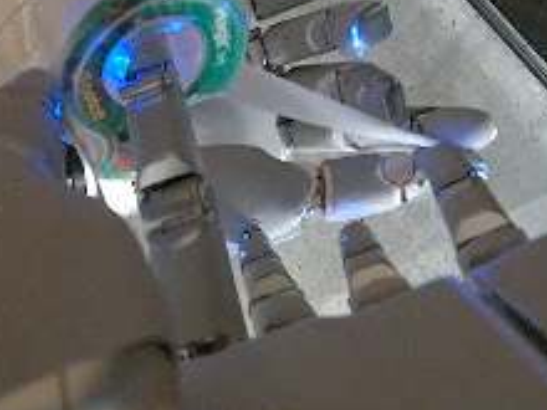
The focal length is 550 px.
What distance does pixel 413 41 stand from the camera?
0.973m

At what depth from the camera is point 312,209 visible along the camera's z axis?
0.225 metres

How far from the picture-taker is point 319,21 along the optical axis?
0.253 metres

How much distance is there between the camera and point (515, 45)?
39.29 inches
